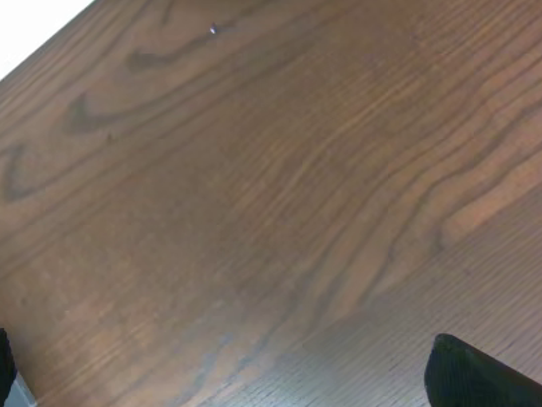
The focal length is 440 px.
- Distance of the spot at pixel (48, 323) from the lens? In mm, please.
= 370
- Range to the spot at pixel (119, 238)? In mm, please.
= 369
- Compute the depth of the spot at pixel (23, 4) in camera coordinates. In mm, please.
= 357
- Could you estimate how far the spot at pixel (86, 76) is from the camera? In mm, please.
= 379
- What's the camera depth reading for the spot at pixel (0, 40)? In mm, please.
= 367
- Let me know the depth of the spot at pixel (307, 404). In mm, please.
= 354
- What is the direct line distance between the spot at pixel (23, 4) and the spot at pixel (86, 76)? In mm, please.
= 81
